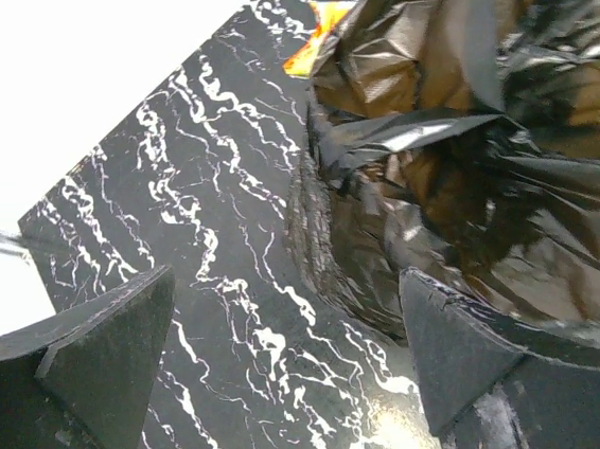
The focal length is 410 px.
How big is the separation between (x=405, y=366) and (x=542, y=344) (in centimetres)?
36.1

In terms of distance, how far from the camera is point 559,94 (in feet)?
0.733

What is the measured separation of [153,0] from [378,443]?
0.581 m

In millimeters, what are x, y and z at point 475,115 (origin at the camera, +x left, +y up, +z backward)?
(-80, 50, -191)

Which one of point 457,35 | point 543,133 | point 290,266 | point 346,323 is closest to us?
point 457,35

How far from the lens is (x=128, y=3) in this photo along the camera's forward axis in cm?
50.6

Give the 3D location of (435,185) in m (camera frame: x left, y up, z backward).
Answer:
(-0.082, 0.023, -0.251)

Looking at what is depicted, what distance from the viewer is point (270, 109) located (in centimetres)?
54.4

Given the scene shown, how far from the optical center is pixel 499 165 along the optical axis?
19.8 cm

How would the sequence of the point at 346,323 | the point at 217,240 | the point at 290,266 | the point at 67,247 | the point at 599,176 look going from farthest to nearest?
the point at 67,247, the point at 217,240, the point at 290,266, the point at 346,323, the point at 599,176

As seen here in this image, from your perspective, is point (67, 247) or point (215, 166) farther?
point (67, 247)

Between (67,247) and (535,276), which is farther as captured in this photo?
(67,247)

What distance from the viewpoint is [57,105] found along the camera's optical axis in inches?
21.47

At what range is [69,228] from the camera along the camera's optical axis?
60.2cm

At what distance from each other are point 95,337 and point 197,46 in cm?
61.0

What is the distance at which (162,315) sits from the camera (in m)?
0.135

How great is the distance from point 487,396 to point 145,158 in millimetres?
582

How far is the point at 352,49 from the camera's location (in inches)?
9.48

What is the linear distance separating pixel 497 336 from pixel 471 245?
133mm

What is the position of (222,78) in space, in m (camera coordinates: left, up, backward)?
(0.111, 0.207, -0.583)

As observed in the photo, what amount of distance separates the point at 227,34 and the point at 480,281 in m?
0.551

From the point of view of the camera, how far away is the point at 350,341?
0.436 m
